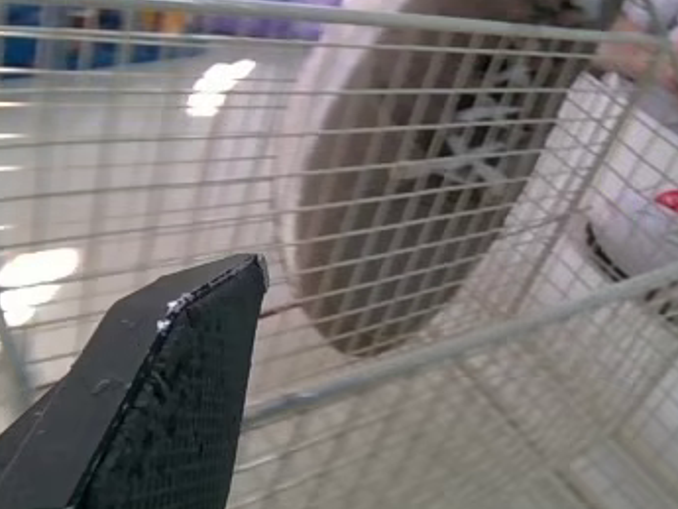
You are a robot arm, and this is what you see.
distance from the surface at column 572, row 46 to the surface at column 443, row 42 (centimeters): 5.0
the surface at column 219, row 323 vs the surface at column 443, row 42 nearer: surface at column 219, row 323
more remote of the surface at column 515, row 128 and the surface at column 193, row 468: surface at column 515, row 128
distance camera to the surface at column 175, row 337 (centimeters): 7.6
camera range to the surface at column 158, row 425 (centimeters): 7.0
